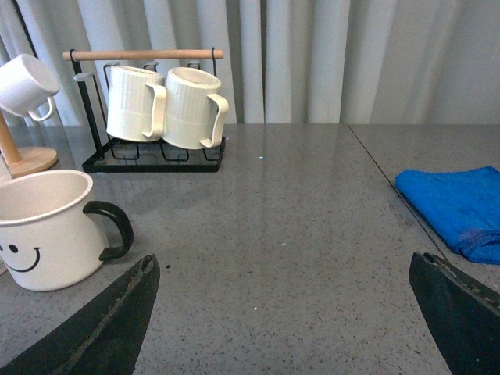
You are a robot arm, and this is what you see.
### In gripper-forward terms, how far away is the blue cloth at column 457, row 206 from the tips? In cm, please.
23.9 cm

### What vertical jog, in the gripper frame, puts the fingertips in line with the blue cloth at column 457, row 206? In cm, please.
down 13.3 cm

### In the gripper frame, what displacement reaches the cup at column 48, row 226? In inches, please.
left 6.9 in, down 3.3 in, forward 5.1 in

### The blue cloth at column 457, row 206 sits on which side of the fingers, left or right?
right

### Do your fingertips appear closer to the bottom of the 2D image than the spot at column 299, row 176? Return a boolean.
true

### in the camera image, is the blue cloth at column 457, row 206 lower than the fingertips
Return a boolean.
false

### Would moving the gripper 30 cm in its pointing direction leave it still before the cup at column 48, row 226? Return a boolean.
false

